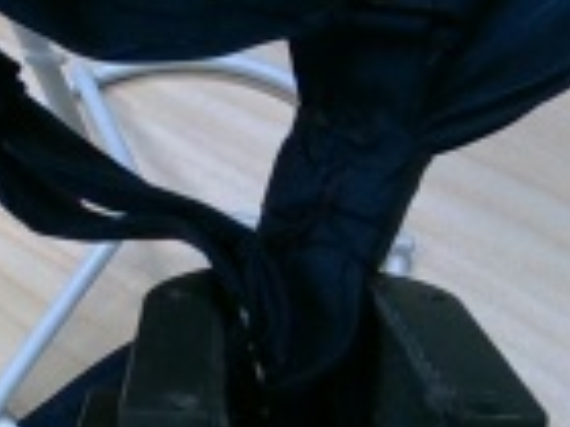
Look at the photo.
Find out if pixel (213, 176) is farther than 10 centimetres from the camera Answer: yes
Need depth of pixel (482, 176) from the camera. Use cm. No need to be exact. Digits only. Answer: 26
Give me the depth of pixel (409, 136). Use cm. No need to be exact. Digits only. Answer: 9
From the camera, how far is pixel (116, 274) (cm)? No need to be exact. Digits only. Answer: 25
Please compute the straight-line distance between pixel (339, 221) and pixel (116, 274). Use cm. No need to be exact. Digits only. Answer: 17
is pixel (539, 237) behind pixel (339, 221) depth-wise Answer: yes
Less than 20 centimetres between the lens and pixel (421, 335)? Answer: yes
